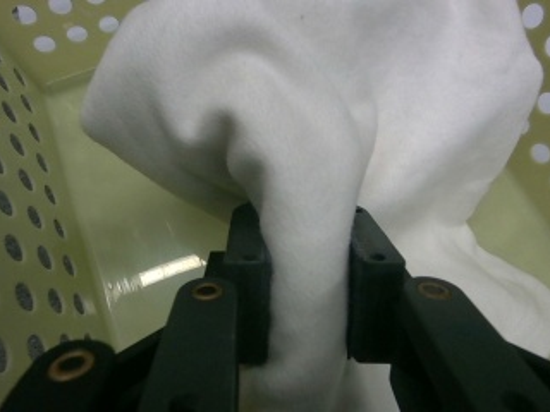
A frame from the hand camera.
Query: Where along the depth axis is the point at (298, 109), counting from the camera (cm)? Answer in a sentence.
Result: The range from the camera to the point at (298, 109) is 8.0 centimeters.
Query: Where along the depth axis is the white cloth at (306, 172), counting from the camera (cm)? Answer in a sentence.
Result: The range from the camera to the white cloth at (306, 172) is 7.9 centimeters.
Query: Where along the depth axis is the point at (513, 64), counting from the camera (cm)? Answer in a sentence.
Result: The range from the camera to the point at (513, 64) is 11.5 centimeters.
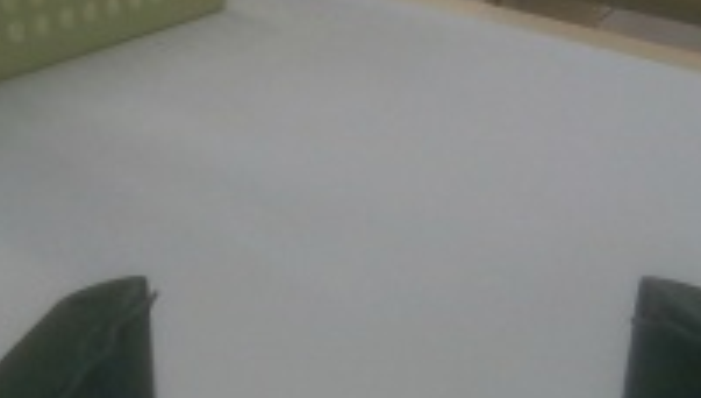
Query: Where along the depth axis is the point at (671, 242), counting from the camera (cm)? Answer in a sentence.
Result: The range from the camera to the point at (671, 242) is 27.2 centimeters.
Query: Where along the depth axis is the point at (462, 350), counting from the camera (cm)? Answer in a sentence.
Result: The range from the camera to the point at (462, 350) is 21.9 centimeters.
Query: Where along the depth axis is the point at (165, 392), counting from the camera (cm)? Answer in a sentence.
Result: The range from the camera to the point at (165, 392) is 20.0 centimeters.
